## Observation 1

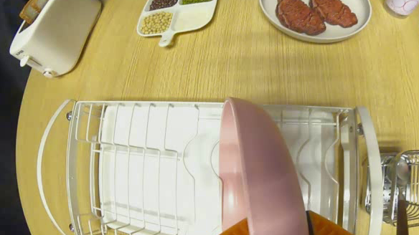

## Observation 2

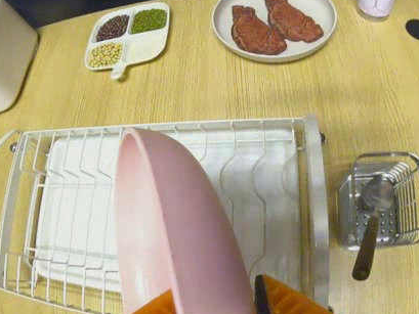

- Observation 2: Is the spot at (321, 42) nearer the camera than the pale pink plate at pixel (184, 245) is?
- No
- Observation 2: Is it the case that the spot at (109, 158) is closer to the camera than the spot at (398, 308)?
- No
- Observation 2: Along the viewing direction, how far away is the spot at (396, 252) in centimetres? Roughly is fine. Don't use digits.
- Thirty-three centimetres
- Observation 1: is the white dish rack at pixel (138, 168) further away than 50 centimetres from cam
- No
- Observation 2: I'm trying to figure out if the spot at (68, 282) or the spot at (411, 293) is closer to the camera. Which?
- The spot at (411, 293)
